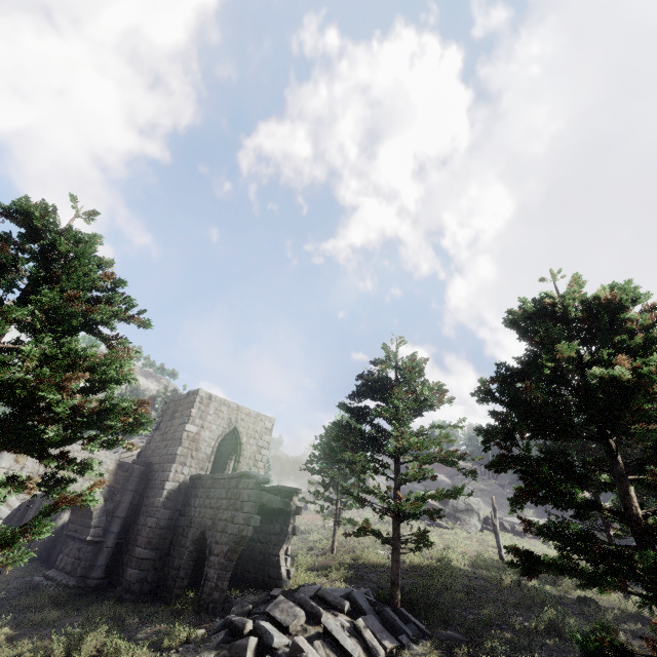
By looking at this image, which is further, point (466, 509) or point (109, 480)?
point (466, 509)

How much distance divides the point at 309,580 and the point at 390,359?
11245 millimetres

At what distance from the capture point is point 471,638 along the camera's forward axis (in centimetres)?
1043

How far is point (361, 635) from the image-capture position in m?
9.45

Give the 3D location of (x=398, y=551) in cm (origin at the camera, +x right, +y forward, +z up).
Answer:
(275, 1287, -875)

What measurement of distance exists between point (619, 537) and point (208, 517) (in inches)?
817

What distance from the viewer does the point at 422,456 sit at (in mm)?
13891

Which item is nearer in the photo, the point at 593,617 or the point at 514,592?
the point at 593,617

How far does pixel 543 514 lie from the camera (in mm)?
57000

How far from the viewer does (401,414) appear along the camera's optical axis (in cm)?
1293

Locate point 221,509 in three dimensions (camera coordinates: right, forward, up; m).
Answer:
(-4.77, 14.61, -8.06)

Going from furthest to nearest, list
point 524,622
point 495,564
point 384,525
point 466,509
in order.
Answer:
1. point 466,509
2. point 384,525
3. point 495,564
4. point 524,622

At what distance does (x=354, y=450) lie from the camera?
1478 cm

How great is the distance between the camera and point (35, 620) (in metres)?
11.7

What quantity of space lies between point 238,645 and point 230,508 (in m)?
5.48

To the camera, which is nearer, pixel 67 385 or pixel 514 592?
pixel 67 385

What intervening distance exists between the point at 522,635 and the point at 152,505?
1635 cm

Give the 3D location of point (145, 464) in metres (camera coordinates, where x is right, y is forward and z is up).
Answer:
(-10.32, 18.50, -7.66)

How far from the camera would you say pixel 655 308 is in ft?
23.4

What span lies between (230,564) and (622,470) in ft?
43.6

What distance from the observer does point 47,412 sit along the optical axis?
5.67m

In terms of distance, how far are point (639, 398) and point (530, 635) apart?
33.5 feet

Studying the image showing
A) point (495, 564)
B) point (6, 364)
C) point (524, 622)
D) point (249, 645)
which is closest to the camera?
point (6, 364)
